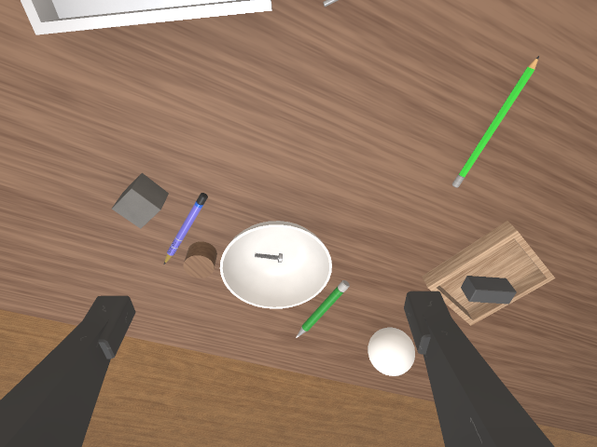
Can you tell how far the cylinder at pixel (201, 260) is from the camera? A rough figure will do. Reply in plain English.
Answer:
It's roughly 42 centimeters from the lens.
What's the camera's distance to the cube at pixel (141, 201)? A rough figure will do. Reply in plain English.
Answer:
Maybe 36 centimeters.
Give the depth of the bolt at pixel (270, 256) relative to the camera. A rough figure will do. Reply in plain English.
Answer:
I'd estimate 44 centimeters.
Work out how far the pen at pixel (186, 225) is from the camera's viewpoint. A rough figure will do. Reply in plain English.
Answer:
The pen at pixel (186, 225) sits about 41 centimeters away.
